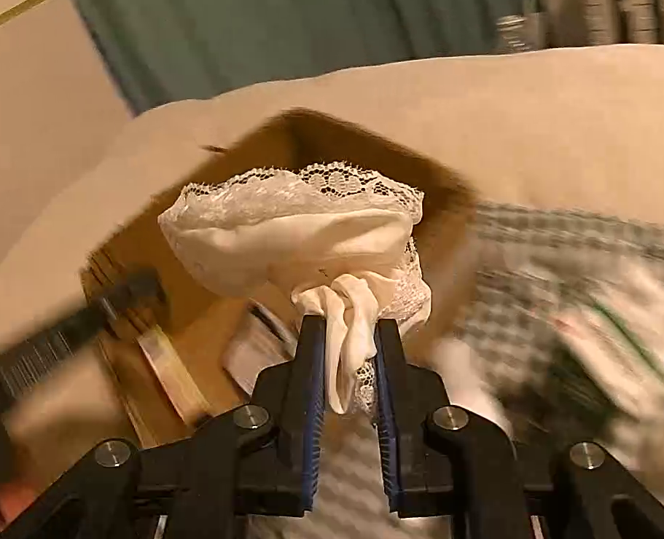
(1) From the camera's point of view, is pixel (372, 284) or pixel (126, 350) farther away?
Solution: pixel (126, 350)
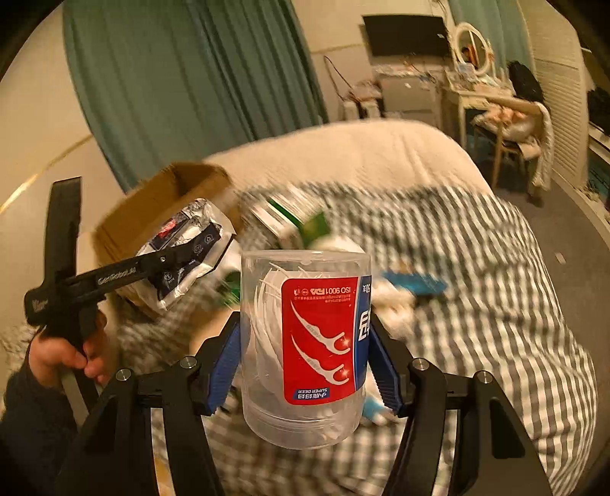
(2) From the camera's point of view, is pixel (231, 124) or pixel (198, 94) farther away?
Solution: pixel (231, 124)
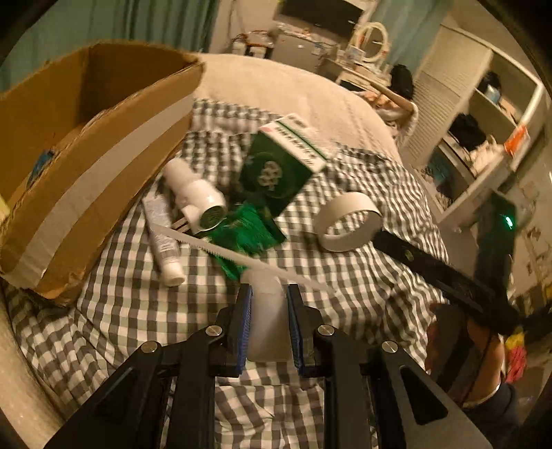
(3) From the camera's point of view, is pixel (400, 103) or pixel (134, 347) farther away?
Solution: pixel (400, 103)
